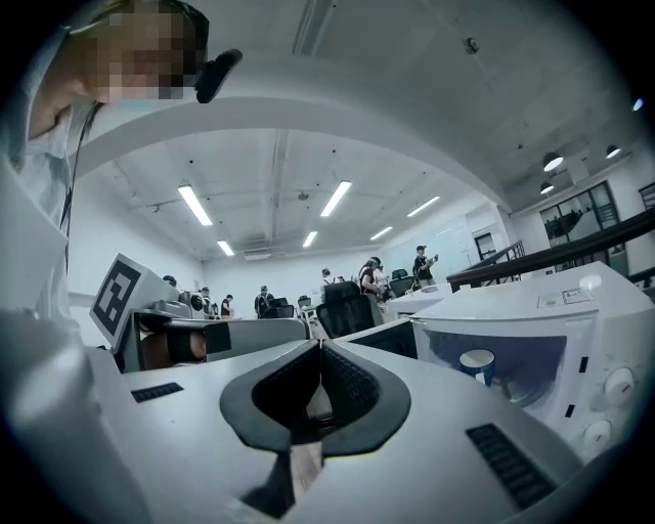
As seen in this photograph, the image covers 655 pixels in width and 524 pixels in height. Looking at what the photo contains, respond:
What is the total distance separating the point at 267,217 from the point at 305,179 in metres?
1.541

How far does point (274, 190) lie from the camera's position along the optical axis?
2962 mm

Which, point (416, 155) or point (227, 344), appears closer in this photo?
point (227, 344)

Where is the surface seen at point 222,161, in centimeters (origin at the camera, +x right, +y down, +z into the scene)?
(-168.5, -160.8, 195.3)

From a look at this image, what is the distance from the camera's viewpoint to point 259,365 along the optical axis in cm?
6.6

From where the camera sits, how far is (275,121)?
29.07 inches

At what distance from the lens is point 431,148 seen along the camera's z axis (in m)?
1.120

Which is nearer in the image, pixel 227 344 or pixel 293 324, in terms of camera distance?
pixel 227 344

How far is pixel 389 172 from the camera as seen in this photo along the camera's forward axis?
10.616 feet

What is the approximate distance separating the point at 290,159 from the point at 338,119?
203.6 cm

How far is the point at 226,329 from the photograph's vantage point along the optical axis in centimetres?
8.3

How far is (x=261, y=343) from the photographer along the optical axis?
0.305ft

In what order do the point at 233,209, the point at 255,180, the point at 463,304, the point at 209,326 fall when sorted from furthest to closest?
the point at 233,209, the point at 255,180, the point at 463,304, the point at 209,326

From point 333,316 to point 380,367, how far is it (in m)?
1.185

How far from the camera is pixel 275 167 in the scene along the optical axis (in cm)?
241.9

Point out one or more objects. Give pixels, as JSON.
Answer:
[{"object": "cup", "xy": [477, 365]}]

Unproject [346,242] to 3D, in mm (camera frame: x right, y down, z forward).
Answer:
(692, -655, 5397)

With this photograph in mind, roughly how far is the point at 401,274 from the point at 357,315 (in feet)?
6.770
